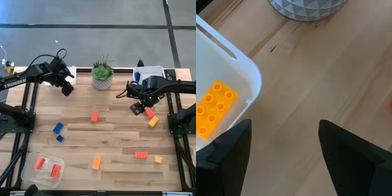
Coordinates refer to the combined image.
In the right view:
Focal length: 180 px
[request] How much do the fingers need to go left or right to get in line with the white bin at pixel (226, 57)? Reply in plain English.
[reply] Lining my fingers up with the white bin at pixel (226, 57) takes a sideways move of 62 mm left.
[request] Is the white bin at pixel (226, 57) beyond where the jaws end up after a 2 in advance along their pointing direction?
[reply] Yes
